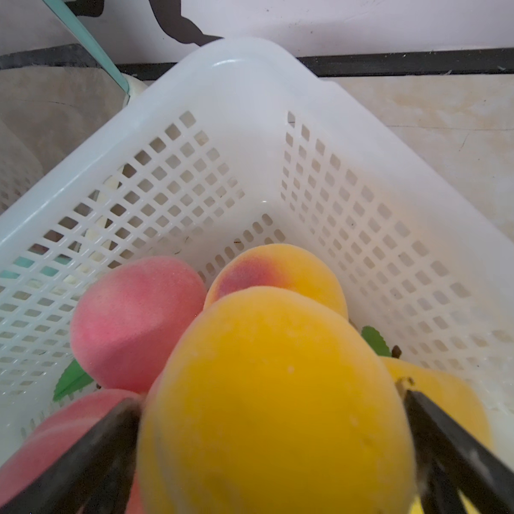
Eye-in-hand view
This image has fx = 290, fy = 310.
Distance from the fingertips to the white basket at pixel <244, 156>: 14.4cm.
The side-to-side move that centers the gripper on the orange peach at pixel <285, 266> is 0.6cm right.
Viewed through the wrist-mounted camera, the orange peach at pixel <285, 266> is displaced vertically from the gripper's boresight by 1.2cm up.
The fingertips would draw level with the orange peach at pixel <285, 266> after a forward move of 6.9cm.
